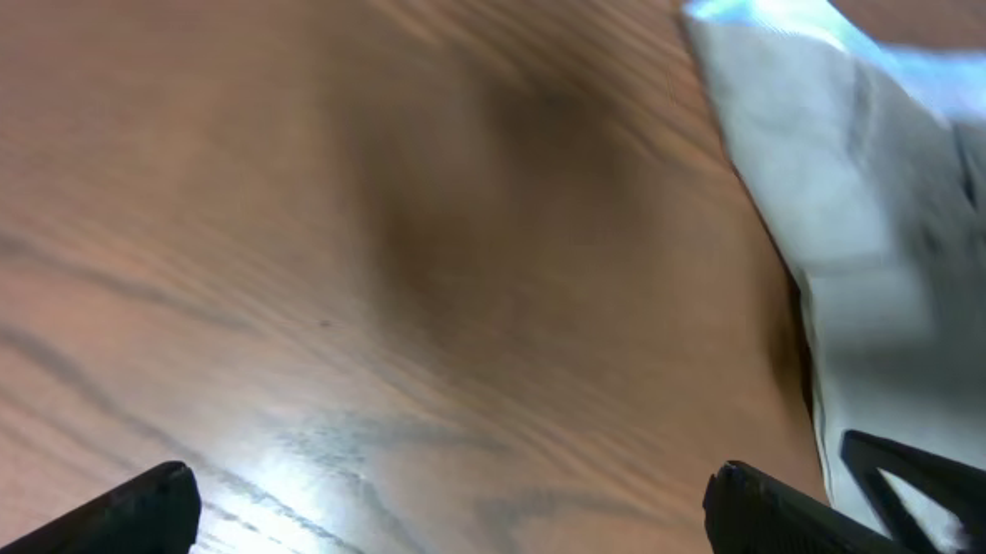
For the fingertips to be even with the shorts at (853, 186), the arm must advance 242 millimetres.
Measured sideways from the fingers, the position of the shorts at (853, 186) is 233 millimetres to the right.
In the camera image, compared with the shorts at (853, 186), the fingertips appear lower.
